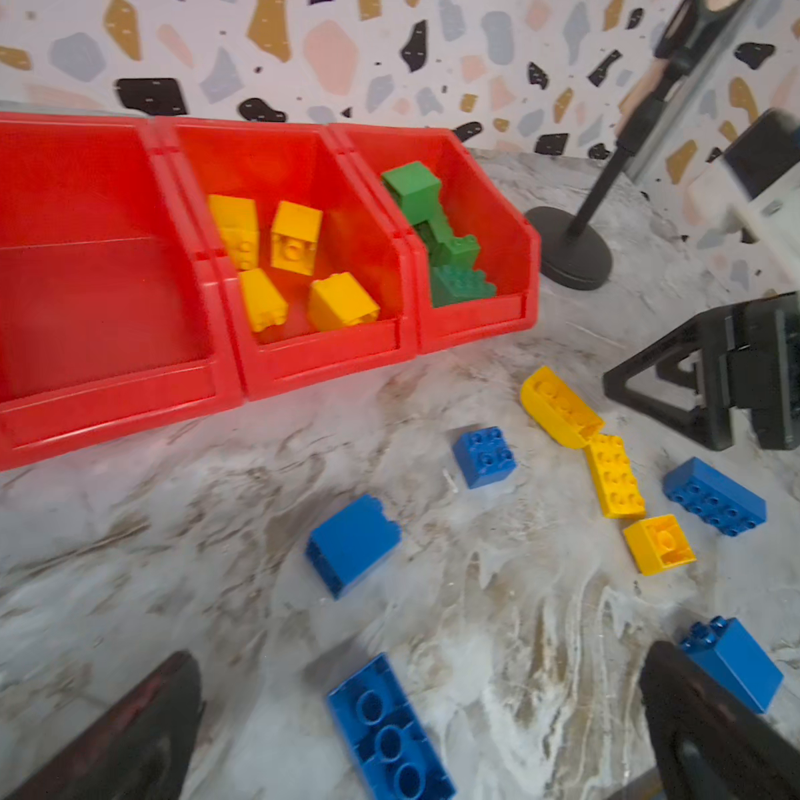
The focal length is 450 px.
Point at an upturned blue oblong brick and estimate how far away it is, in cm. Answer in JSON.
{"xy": [389, 735], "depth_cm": 20.7}
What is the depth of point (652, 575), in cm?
31.1
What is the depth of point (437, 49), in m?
0.489
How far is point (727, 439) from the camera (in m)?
0.228
